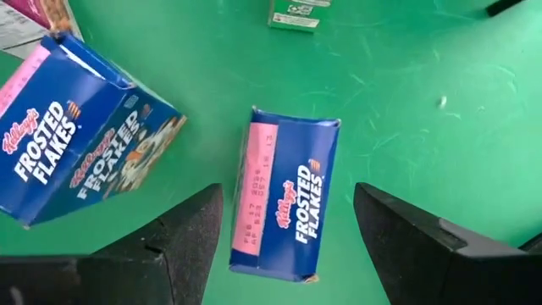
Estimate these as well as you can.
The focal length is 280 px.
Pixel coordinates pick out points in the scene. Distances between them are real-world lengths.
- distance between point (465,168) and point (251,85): 21 cm.
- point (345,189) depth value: 25 cm.
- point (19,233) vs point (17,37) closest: Point (17,37).
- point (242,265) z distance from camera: 12 cm.
